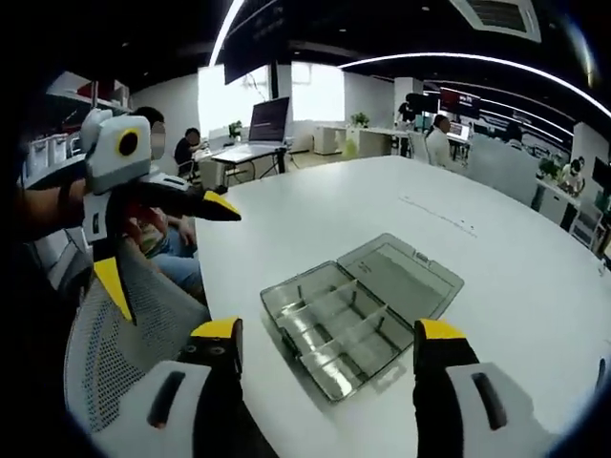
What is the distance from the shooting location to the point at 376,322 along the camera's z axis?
8.76 inches

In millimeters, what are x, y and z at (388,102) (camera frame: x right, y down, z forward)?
(2170, -4235, 5307)

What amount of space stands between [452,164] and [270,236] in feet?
7.491

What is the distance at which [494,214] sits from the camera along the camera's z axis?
20.12 inches

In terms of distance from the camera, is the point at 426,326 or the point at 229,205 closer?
the point at 426,326

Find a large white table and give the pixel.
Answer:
[535,316]

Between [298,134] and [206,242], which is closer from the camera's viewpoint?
[206,242]

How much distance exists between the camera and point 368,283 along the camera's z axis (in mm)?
260

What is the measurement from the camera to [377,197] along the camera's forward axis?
23.62 inches

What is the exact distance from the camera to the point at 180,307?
0.700 feet

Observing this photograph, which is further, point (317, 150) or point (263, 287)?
point (317, 150)

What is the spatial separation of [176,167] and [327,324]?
4642 millimetres

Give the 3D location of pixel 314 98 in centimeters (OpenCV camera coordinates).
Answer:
(-17.3, -339.7, 429.7)

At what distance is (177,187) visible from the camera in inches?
6.74

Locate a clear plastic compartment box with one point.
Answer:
(358, 310)

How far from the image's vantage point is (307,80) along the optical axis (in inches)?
157.22

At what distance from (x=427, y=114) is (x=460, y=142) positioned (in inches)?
54.82

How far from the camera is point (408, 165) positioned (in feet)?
3.282

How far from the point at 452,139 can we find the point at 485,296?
2842 millimetres

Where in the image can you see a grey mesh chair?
[100, 353]
